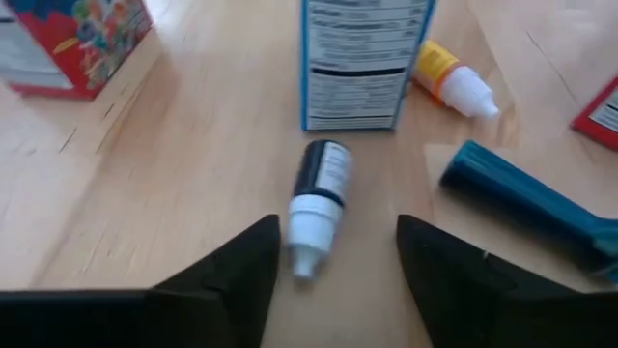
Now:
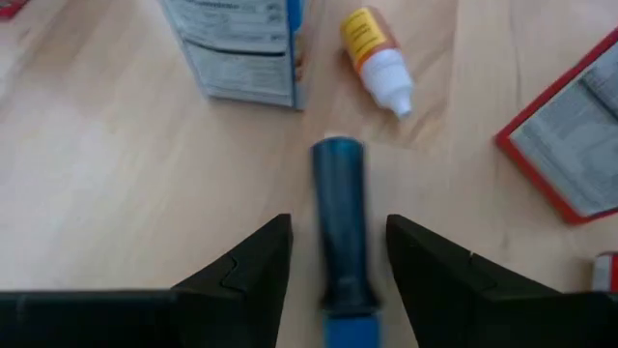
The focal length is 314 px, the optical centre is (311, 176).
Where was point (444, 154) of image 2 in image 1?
[534, 145]
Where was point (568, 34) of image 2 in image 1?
[583, 42]
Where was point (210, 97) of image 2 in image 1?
[306, 131]
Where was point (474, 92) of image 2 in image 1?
[533, 94]
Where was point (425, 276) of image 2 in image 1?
on the gripper
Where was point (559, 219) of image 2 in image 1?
out of view
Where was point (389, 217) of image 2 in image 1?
on the gripper
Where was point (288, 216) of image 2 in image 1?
on the gripper
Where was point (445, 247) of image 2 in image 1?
on the gripper
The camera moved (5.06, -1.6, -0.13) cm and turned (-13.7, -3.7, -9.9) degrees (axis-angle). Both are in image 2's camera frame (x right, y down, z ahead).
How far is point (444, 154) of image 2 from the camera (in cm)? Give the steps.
In image 1: (534, 145)
Lens distortion: small
With the camera's turn undone = (534, 145) rotated by (13.7, 3.7, 9.9) degrees = (585, 108)
Disparity in x = 585 - 444 = 141 px
Pixels from centre = 585 - 311 = 274 px
Depth = (focal length * move right - pixels from centre * move ahead) / disparity = (314 * 5.06 - 274 * (-0.13)) / 141 = (1588.84 - (-35.62)) / 141 = 1624.46 / 141 = 11.5 cm
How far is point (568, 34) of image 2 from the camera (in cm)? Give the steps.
In image 1: (583, 42)
Lens distortion: small
With the camera's turn undone = (583, 42) rotated by (13.7, 3.7, 9.9) degrees = (692, -7)
Disparity in x = 692 - 568 = 124 px
Pixels from centre = 692 - 311 = 381 px
Depth = (focal length * move right - pixels from centre * move ahead) / disparity = (314 * 5.06 - 381 * (-0.13)) / 124 = (1588.84 - (-49.53)) / 124 = 1638.37 / 124 = 13.2 cm
